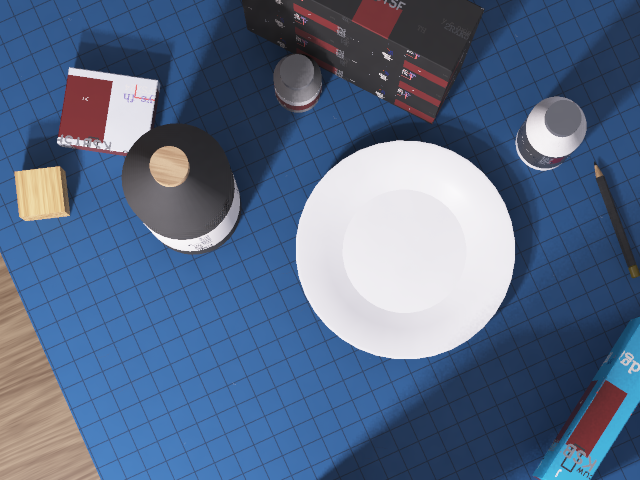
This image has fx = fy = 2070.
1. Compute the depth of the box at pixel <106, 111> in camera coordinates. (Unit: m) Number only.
1.88
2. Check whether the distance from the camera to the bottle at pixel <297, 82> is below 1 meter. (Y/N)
N
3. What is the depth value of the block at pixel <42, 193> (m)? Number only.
1.86
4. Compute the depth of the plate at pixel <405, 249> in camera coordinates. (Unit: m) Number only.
1.89
